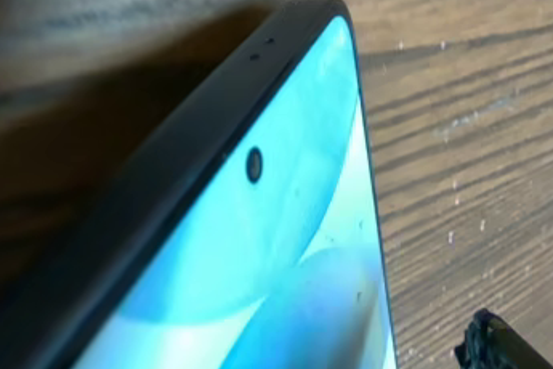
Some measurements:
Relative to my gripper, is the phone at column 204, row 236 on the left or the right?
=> Left, I think.
